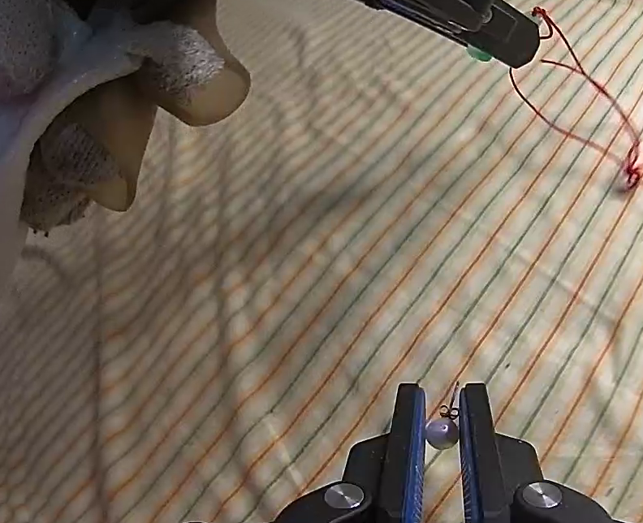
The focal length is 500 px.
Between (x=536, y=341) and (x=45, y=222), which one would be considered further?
(x=536, y=341)

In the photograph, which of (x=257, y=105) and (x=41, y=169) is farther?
(x=257, y=105)

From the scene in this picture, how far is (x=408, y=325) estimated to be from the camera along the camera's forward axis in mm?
171

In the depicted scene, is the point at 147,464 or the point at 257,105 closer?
the point at 147,464

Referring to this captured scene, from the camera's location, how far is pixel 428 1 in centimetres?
9.7

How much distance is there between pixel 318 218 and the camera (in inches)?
8.25

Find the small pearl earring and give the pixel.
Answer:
[442,434]

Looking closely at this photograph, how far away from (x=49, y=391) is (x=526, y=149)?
0.804 ft

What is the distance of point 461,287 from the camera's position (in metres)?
0.17

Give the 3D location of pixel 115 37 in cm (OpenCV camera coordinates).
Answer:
(-4.7, -4.7, 9.5)

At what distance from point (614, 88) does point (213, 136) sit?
20.8cm

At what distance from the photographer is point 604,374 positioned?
0.14m

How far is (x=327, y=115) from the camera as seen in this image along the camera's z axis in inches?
9.60

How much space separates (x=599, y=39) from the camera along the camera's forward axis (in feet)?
0.73

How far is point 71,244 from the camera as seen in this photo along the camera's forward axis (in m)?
0.26

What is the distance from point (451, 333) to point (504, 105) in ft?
0.38

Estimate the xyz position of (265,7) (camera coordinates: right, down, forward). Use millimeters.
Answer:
(-49, -182, 332)

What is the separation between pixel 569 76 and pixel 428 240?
11.9 centimetres

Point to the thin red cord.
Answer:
(632, 170)
